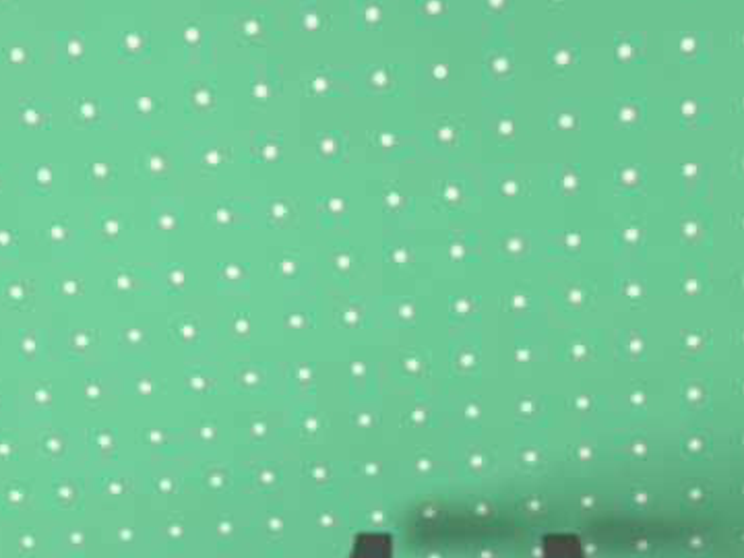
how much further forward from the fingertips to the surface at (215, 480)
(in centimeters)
0.8 cm

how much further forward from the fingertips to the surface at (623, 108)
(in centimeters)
0.8 cm

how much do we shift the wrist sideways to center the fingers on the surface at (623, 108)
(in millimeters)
20 mm to the right

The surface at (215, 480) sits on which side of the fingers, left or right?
left

